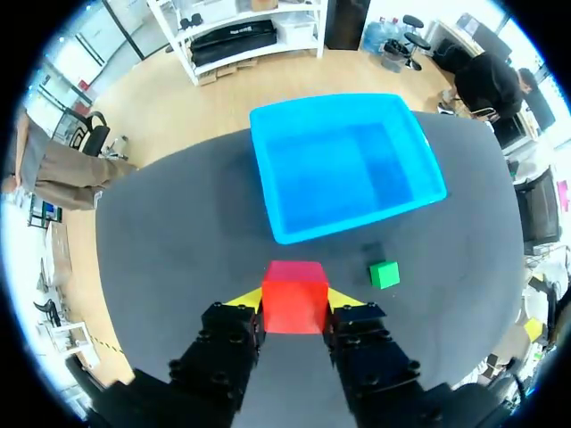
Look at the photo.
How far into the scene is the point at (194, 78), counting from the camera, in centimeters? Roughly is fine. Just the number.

109

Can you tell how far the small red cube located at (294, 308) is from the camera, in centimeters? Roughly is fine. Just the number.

8

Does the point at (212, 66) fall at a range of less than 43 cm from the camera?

no

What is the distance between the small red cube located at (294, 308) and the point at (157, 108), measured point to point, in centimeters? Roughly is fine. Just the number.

194

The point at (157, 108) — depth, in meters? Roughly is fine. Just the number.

1.15

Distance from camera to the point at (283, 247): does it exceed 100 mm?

yes

